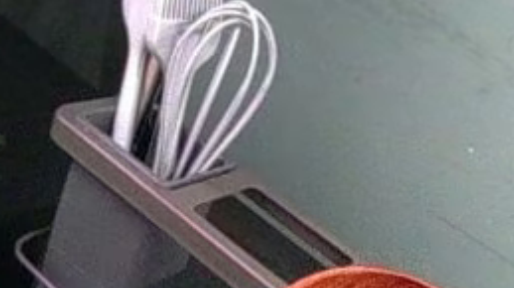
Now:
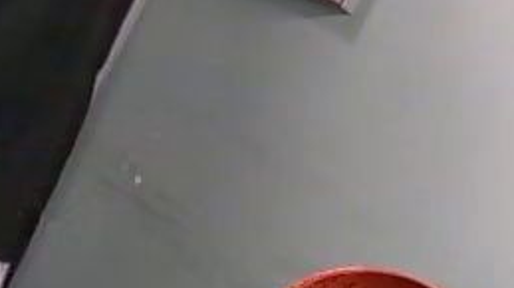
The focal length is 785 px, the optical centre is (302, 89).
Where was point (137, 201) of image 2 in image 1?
out of view
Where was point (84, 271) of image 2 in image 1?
hidden
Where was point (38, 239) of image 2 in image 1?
out of view
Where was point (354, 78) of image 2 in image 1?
out of view
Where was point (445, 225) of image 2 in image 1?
out of view
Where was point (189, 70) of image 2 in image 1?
out of view
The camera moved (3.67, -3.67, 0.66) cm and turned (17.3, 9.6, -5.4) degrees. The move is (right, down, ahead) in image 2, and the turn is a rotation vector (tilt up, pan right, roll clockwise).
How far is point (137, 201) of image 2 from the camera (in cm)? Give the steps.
In image 1: out of view, so can't triangulate
Depth: about 95.2 cm
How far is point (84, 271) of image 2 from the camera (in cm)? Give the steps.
In image 1: hidden, so can't triangulate
Depth: about 96.2 cm
